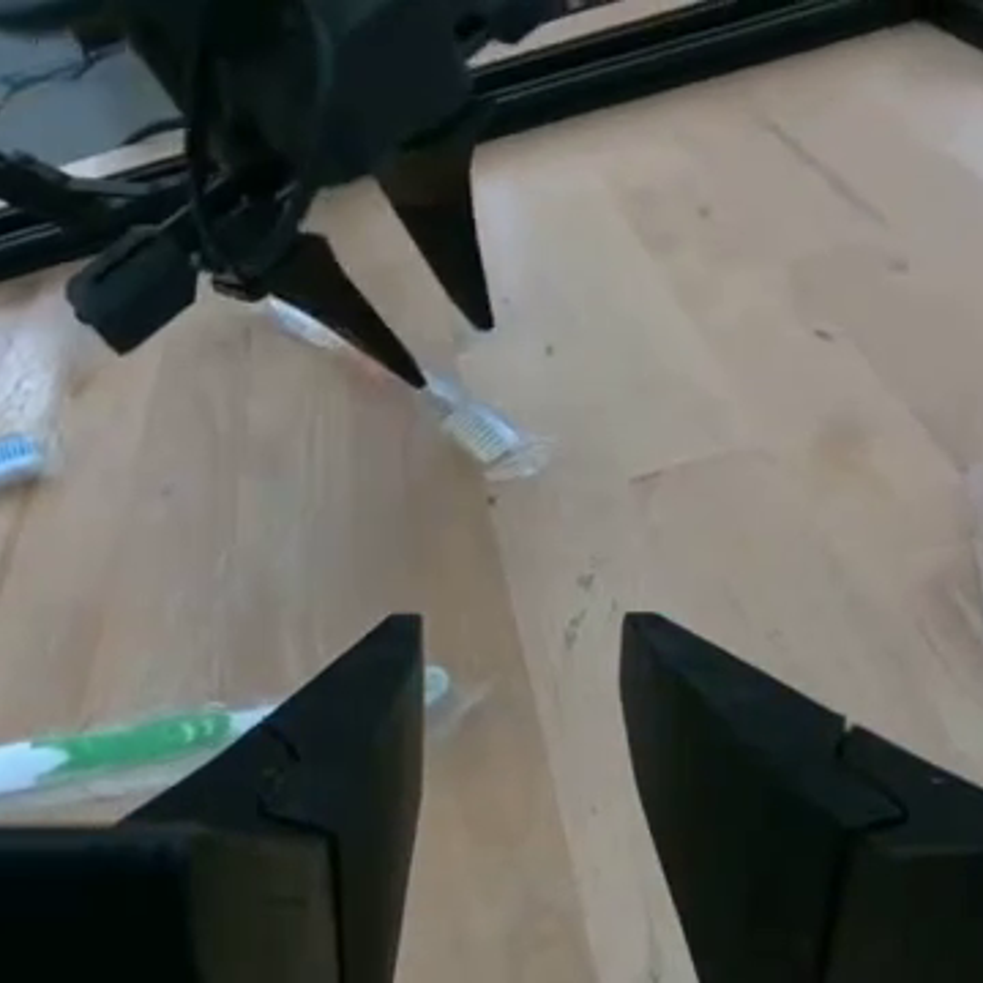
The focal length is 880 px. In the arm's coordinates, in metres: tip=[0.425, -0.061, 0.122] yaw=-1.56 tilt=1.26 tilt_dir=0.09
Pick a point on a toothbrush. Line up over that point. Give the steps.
Toothbrush: pixel (4, 462)
Going straight down, the gripper lands: below the image
Gap right in the image ≈ -0.226 m
Gap up in the image ≈ 0.230 m
Image right, in the arm's axes = (cos(yaw), sin(yaw)) = (cos(-1.56), sin(-1.56)) = (0.011, -1.000)
Image up, in the arm's axes = (-sin(yaw), cos(yaw)) = (1.000, 0.011)
Move = gap right × image right + gap up × image up = -0.226 × (0.011, -1.000) + 0.230 × (1.000, 0.011) = (0.228, 0.229) m
New position = tip + move = (0.425, -0.061) + (0.228, 0.229) = (0.653, 0.168) m
Length of the move = √(0.228² + 0.229²) = 0.323 m
Lined up before moving (within 0.02 m)? 0.323 ≥ 0.02, so no
